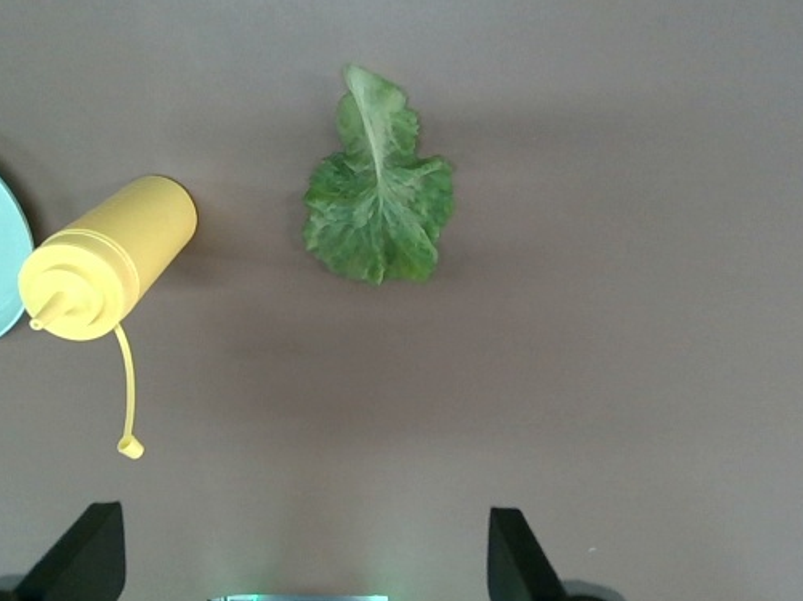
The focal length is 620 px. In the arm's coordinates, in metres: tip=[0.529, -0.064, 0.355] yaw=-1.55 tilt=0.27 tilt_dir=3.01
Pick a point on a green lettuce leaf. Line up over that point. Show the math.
Green lettuce leaf: pixel (379, 202)
Spot straight below the gripper: (352, 205)
Error right in the image ≈ 0.020 m
Error up in the image ≈ 0.003 m
Image right, in the arm's axes = (cos(yaw), sin(yaw)) = (cos(-1.55), sin(-1.55)) = (0.021, -1.000)
Image up, in the arm's axes = (-sin(yaw), cos(yaw)) = (1.000, 0.021)
Move = error right × image right + error up × image up = 0.020 × (0.021, -1.000) + 0.003 × (1.000, 0.021) = (0.003, -0.020) m
Target = tip + move = (0.529, -0.064) + (0.003, -0.020) = (0.532, -0.084) m
Length of the move = √(0.003² + (-0.020)²) = 0.02022 m
Lined up already (within 0.02 m)? 0.02022 ≥ 0.02, so no
